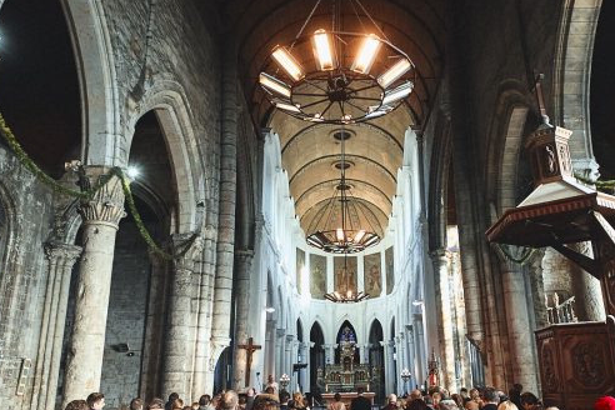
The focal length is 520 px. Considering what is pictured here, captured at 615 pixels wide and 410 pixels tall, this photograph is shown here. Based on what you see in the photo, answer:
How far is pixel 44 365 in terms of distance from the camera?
40.7ft

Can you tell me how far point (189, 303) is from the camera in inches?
473

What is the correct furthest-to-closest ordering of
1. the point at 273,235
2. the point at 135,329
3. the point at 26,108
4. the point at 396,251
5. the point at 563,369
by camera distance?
the point at 396,251 → the point at 273,235 → the point at 135,329 → the point at 26,108 → the point at 563,369

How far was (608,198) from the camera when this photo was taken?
5839 mm

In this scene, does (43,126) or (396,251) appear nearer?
(43,126)

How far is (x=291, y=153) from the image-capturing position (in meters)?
27.2

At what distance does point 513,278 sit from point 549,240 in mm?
3392

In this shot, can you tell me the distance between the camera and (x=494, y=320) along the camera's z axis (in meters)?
10.8

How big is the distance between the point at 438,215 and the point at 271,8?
8.08 meters

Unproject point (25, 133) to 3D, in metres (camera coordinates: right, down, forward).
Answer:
(-6.35, -1.61, 12.64)

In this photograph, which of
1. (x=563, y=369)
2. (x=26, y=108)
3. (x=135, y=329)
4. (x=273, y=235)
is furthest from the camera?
(x=273, y=235)

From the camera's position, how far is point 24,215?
12495 mm

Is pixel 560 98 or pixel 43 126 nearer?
pixel 560 98

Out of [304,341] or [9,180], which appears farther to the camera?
[304,341]

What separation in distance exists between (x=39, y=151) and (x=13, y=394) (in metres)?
5.52

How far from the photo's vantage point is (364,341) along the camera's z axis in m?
35.1

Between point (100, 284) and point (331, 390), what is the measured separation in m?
23.1

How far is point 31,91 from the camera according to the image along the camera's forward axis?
38.1 feet

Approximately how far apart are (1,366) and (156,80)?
7.02m

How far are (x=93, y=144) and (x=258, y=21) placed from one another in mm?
9447

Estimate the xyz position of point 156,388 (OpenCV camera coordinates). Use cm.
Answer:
(-384, 477, 1377)

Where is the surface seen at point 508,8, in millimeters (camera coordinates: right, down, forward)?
(4080, -3955, 10393)

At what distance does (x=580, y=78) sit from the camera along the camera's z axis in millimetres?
7906
